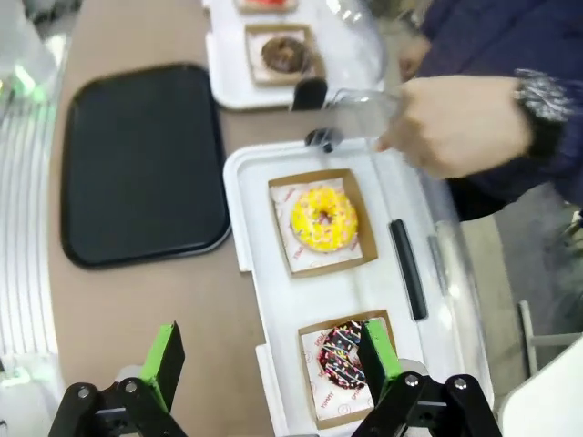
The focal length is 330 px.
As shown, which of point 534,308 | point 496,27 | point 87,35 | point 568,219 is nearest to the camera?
point 496,27

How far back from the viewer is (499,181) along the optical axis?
52.4 centimetres

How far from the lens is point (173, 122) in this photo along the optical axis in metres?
0.491

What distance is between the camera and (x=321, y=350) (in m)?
0.411

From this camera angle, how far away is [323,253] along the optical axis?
1.532ft

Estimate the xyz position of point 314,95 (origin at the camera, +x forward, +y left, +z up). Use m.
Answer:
(0.503, -0.037, 0.211)

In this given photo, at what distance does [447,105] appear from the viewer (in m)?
0.230

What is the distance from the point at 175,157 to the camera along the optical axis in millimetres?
475

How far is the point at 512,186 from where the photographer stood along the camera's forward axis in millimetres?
513

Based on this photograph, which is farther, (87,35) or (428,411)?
(87,35)

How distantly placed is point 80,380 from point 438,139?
0.519m

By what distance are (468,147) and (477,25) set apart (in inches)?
14.33

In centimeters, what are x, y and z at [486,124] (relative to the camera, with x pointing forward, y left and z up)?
(21.9, -15.4, 8.0)

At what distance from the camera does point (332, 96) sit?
0.543m

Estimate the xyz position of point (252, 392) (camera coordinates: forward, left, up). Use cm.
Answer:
(40.5, 5.3, -22.7)

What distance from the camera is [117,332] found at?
0.391 meters

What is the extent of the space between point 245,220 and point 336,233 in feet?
0.419

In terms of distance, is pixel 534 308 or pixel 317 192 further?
pixel 534 308

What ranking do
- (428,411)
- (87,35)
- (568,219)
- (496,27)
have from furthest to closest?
(568,219)
(87,35)
(496,27)
(428,411)

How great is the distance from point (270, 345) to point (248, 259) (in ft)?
0.380

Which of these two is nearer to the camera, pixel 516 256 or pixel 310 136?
pixel 310 136

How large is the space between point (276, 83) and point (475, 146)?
0.385m

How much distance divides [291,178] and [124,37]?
462mm
